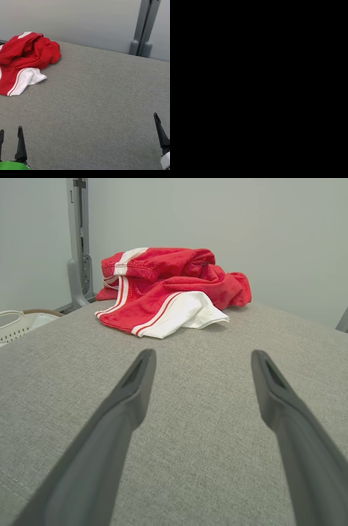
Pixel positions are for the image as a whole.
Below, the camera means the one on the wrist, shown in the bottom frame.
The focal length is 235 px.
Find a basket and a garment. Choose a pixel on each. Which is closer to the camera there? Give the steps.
Basket: at (2, 327), depth ≈ 63.2 cm
Garment: at (172, 289), depth ≈ 36.9 cm
Compare the depths: 36.9 < 63.2
Answer: garment
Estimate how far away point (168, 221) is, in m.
0.783
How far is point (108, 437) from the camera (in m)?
0.066
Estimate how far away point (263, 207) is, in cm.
67.2
